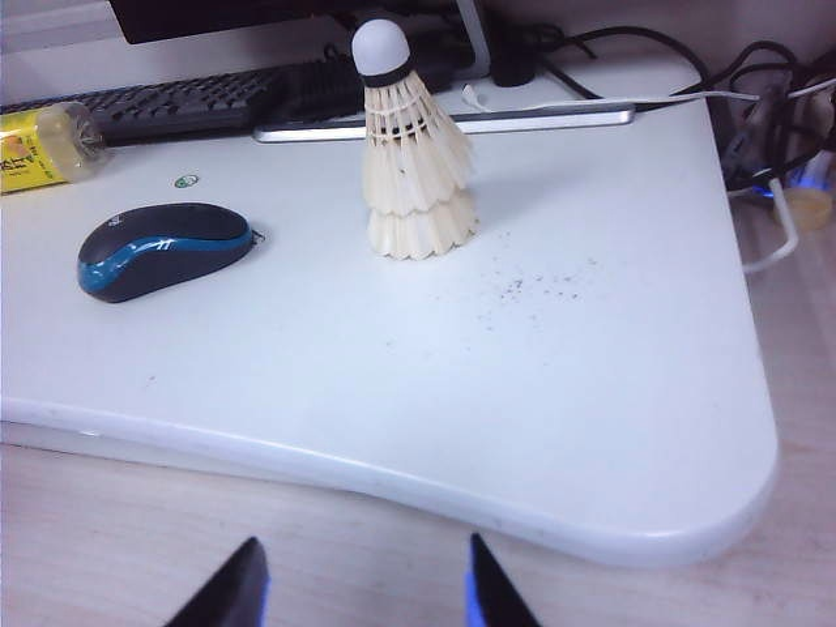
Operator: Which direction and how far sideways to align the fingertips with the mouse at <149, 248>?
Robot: 147 millimeters left
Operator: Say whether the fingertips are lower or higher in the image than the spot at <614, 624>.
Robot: higher
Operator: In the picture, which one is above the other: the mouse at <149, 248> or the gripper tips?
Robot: the mouse at <149, 248>
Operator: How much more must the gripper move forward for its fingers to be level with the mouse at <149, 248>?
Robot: 231 millimeters
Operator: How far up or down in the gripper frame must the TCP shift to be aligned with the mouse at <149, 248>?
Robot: 60 millimeters down
